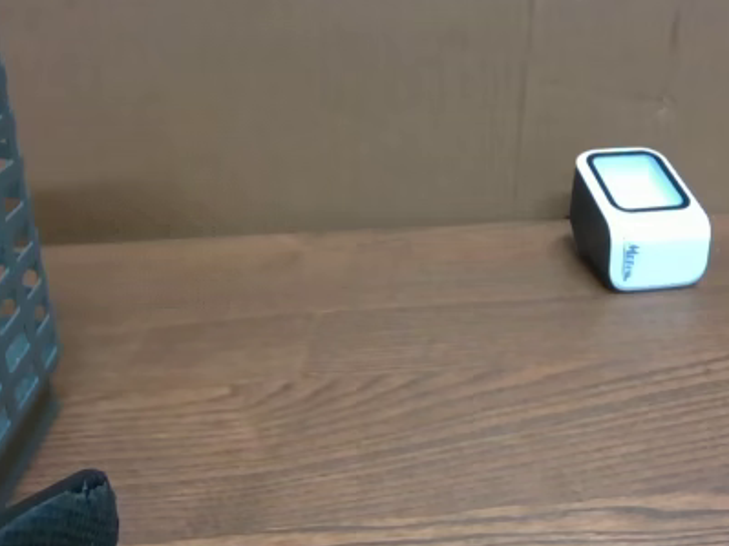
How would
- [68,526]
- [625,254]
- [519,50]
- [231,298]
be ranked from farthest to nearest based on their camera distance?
[519,50] > [231,298] > [625,254] > [68,526]

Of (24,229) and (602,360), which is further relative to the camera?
(602,360)

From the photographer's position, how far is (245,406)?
38.2cm

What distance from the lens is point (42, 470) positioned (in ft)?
1.132

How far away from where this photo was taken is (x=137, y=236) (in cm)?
63.6

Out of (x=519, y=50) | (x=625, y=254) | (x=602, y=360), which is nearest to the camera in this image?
(x=602, y=360)

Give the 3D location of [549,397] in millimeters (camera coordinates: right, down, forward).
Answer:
(119, 80, 372)

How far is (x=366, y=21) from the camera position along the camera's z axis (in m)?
0.541

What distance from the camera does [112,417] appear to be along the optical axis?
38.2 cm

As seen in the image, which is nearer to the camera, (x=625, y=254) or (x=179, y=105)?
(x=625, y=254)

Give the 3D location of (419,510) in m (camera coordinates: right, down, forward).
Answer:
(0.028, 0.122, 0.300)

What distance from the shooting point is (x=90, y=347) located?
45.4 cm

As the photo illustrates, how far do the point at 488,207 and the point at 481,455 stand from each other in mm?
347

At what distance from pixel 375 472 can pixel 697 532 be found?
0.547 feet

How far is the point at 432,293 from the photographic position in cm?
49.9

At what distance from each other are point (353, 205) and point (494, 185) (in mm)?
147

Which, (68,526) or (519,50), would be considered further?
(519,50)

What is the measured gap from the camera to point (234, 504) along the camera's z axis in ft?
1.027

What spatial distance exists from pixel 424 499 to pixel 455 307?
197mm

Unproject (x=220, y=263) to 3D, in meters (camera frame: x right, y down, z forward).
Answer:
(-0.133, -0.008, 0.569)

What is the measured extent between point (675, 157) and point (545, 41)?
19.1cm

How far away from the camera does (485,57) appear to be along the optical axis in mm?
555

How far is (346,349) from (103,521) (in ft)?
1.111
